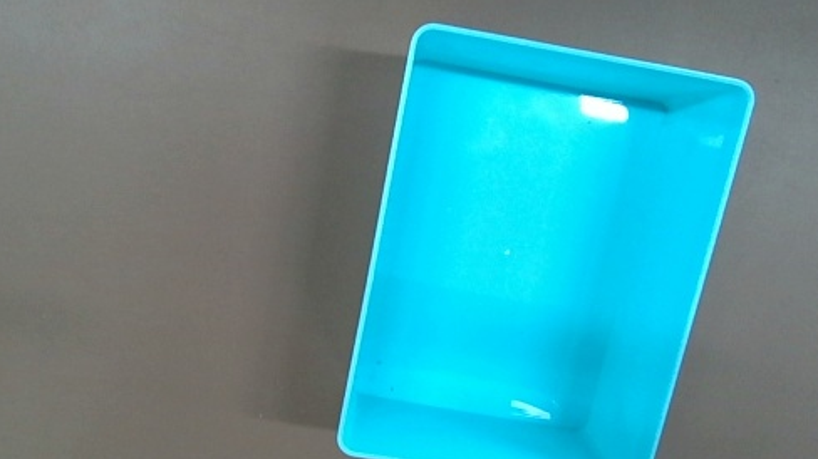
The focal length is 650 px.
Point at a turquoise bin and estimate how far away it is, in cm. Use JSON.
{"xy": [559, 176], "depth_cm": 55.5}
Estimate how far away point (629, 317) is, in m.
0.542
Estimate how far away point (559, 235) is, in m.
0.564
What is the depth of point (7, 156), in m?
0.558
